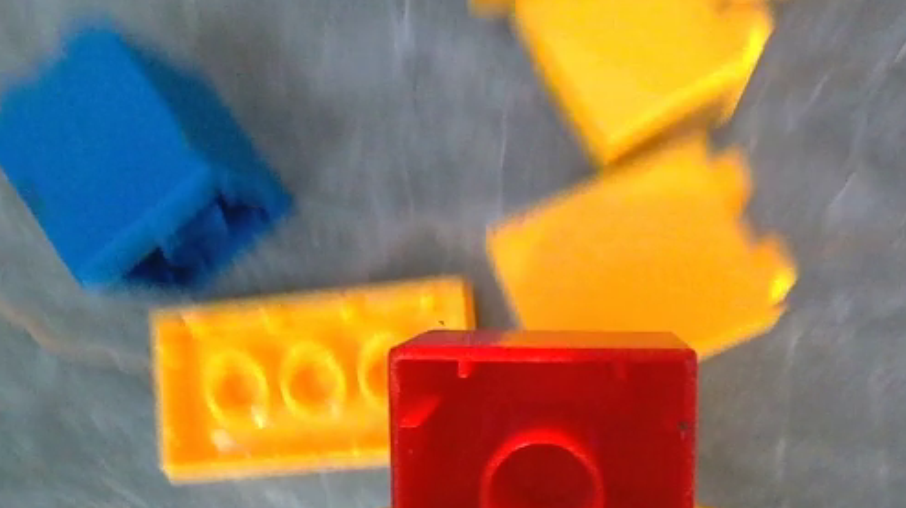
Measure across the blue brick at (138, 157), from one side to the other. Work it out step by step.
Real size ≈ 4.3 cm
Edges: (46, 232), (215, 96)
Size in the image = √((215 - 46)² + (232 - 96)²) = 217 px
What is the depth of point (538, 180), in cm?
14.9
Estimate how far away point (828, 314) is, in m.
0.14
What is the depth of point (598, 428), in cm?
7.1
